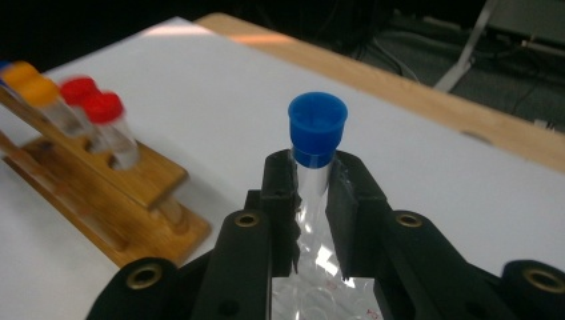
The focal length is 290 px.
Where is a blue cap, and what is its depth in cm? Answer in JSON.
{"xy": [316, 110], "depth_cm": 7.4}
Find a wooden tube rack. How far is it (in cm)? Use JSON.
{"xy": [119, 204], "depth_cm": 26.1}
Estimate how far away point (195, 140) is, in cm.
33.6
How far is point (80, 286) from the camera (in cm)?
22.8
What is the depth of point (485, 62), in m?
1.58
